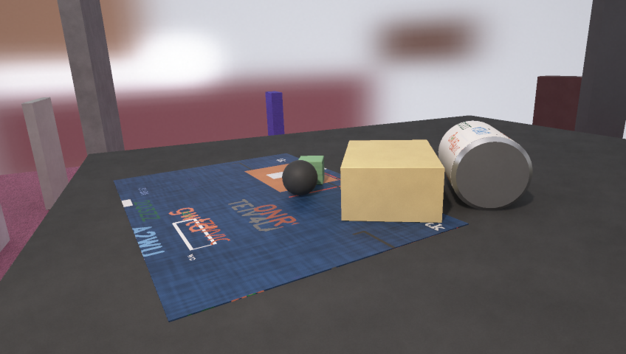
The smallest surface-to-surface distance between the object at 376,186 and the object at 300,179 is 3.3 centimeters.
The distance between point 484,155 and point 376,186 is 10.8 centimeters.
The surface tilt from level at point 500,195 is 90 deg.
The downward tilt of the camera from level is 16 deg.
